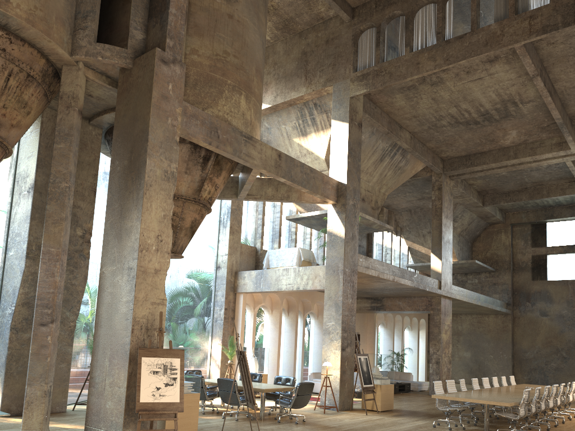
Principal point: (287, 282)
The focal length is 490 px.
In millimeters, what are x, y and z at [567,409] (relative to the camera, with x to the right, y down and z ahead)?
(8515, 3872, 15012)

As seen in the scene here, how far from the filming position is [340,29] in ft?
48.0

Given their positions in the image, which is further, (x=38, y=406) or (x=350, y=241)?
(x=350, y=241)

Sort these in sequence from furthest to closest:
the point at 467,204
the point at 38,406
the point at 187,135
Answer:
the point at 467,204 > the point at 187,135 > the point at 38,406

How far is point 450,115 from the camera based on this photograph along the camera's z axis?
16.1 m

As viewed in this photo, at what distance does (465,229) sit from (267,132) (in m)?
13.8

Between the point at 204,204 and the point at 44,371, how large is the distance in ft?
17.5

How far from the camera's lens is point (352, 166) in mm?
14051

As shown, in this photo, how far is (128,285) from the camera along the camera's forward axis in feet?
25.6

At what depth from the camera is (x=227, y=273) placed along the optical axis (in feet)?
53.8

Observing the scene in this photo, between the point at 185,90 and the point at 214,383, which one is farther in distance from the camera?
the point at 214,383

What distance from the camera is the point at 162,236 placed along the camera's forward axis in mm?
8124

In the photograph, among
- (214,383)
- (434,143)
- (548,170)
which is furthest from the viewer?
(548,170)

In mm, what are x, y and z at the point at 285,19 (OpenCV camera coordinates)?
(-60, -8055, 15147)

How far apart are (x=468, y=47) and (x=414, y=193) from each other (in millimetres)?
10838

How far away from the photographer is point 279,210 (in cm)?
1854

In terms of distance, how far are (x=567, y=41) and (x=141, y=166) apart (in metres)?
10.8

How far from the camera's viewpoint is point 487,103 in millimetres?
15214

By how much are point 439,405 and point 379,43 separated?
32.1ft

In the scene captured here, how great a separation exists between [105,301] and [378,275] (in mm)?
8957

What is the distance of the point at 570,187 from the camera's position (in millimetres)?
21746

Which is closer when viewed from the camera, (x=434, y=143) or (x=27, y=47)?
(x=27, y=47)

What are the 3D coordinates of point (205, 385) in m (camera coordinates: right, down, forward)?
(-2.05, 2.58, 12.27)
